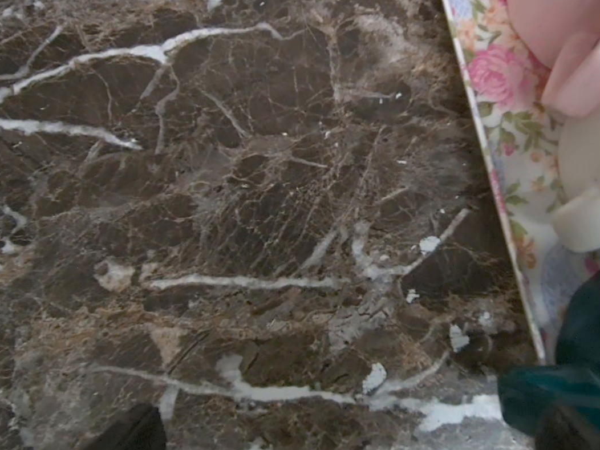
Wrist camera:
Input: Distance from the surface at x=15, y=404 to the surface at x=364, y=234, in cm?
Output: 15.7 centimeters.
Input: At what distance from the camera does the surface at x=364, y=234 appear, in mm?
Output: 171 millimeters.
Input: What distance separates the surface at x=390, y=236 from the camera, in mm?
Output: 170 millimeters.
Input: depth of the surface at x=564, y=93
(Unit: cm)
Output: 13.8 centimeters.
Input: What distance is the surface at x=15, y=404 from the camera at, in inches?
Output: 6.8 inches.
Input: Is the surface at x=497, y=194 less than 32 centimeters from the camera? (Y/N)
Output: Y.
